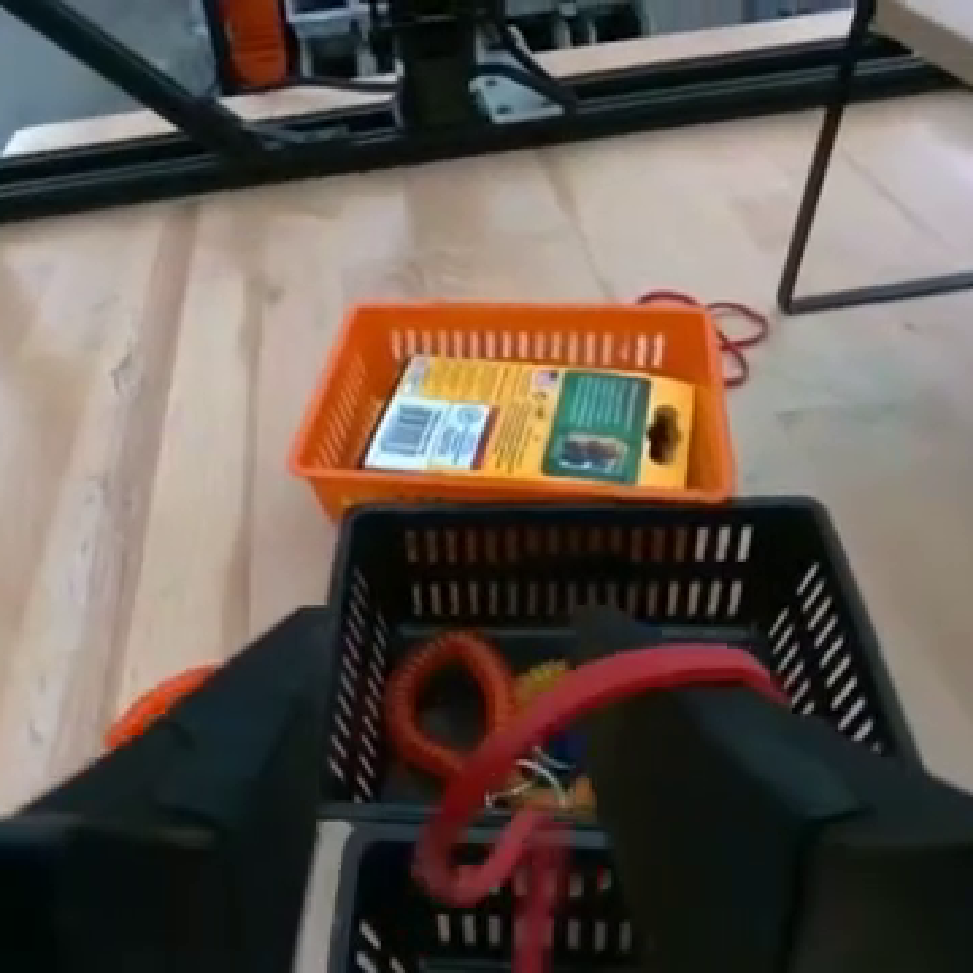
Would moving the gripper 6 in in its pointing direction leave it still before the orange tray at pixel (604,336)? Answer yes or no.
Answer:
yes
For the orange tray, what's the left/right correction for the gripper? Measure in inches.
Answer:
3.6 in right
